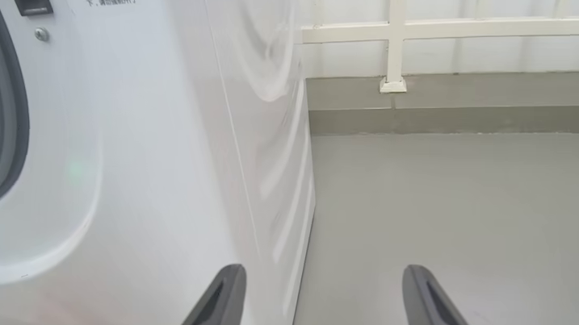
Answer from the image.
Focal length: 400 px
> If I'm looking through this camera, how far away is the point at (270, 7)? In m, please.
0.414 meters.
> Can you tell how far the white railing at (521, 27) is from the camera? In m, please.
0.878 meters.
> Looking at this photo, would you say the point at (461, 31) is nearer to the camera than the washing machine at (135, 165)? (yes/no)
No.
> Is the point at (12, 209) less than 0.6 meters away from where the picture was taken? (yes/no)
Yes.
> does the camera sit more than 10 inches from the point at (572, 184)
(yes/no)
Yes.
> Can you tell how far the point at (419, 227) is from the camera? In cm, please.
68.1 centimeters.
